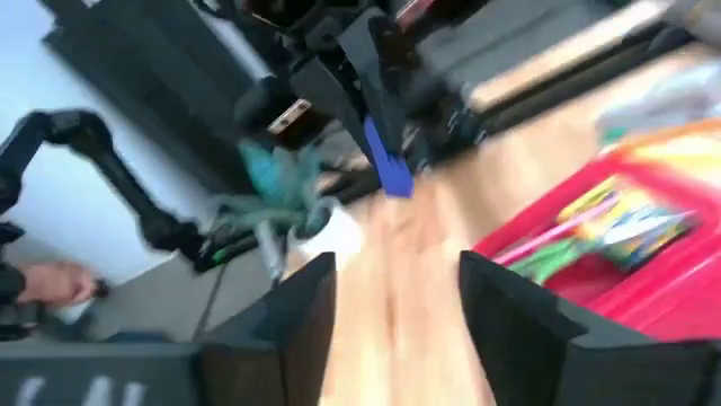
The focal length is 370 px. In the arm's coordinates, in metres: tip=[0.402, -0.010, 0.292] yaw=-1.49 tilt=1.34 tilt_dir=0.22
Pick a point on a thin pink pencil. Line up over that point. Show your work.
Thin pink pencil: at (509, 257)
Spot straight below the gripper: below the image
Gap right in the image ≈ 0.021 m
Gap up in the image ≈ 0.215 m
Image right, in the arm's axes = (cos(yaw), sin(yaw)) = (cos(-1.49), sin(-1.49)) = (0.081, -0.997)
Image up, in the arm's axes = (-sin(yaw), cos(yaw)) = (0.997, 0.081)
Move = gap right × image right + gap up × image up = 0.021 × (0.081, -0.997) + 0.215 × (0.997, 0.081) = (0.216, -0.004) m
Target = tip + move = (0.402, -0.010) + (0.216, -0.004) = (0.618, -0.014) m
Length of the move = √(0.216² + (-0.004)²) = 0.216 m
Already lined up (within 0.02 m)? 0.216 ≥ 0.02, so no
